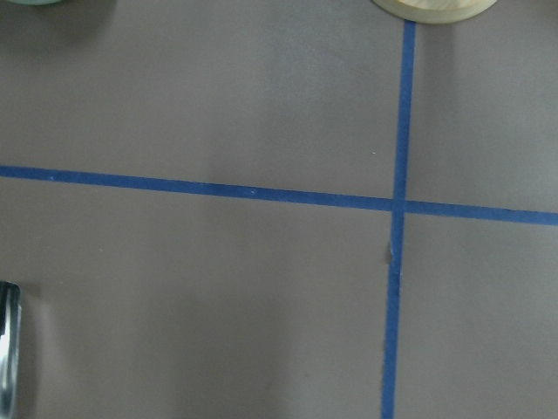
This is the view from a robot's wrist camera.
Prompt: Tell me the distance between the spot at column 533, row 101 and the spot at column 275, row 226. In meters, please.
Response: 0.235 m.

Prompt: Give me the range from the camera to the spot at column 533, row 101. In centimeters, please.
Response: 33.1 cm.

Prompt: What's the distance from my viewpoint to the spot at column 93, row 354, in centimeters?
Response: 32.4 cm.

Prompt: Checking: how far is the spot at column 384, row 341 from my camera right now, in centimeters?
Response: 31.6 cm.

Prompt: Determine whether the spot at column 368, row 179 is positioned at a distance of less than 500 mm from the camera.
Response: Yes.

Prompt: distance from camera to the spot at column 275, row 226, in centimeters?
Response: 32.8 cm.

